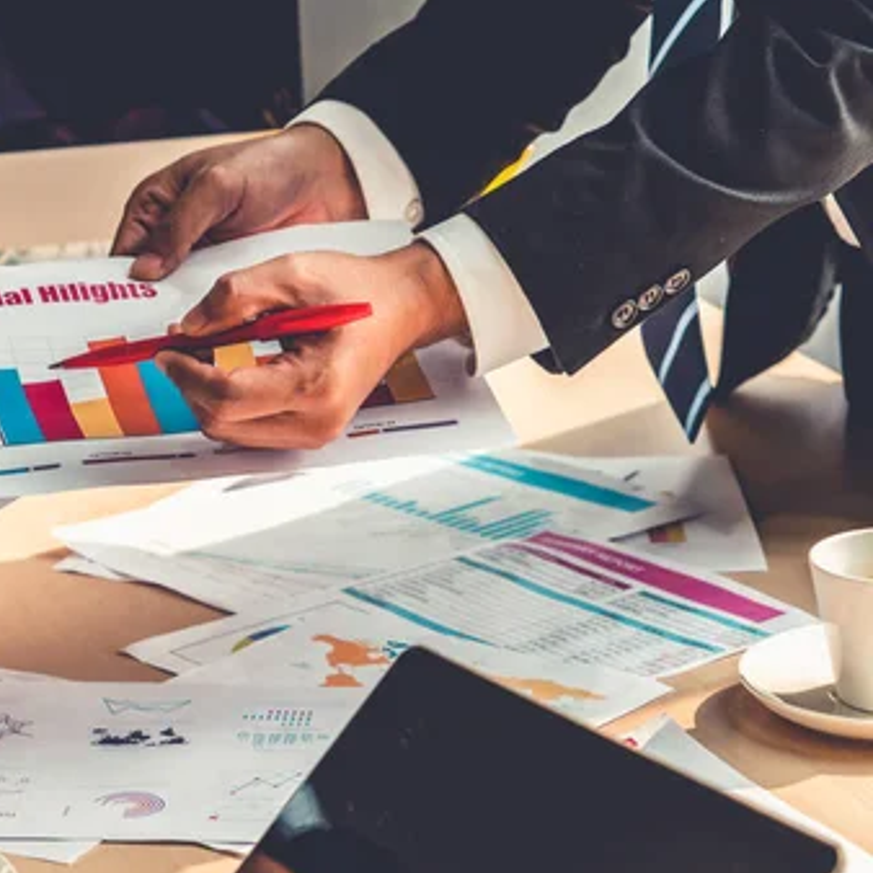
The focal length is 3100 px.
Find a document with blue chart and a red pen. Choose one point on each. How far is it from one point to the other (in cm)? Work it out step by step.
Document with blue chart: at (120, 404), depth ~ 143.8 cm
Red pen: at (225, 339), depth ~ 142.7 cm
Gap in the image plane ~ 5.7 cm
Depth gap = 143.8 - 142.7 = 1.1 cm
Total distance = sqrt(gap in the image plane**2 + depth gap**2) = sqrt(5.7**2 + 1.1**2) = 5.8 cm
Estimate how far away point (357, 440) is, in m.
1.47
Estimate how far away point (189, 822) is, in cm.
126.2
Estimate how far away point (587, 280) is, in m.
1.48
